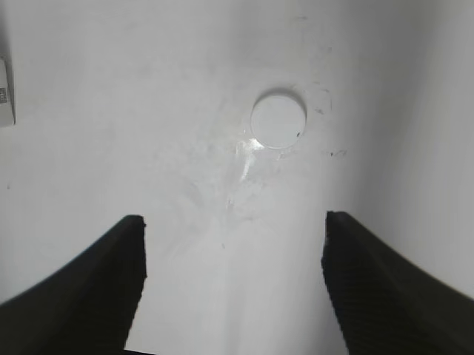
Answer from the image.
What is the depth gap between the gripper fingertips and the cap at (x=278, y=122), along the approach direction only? 14.1 centimeters
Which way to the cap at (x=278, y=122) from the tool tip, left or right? right
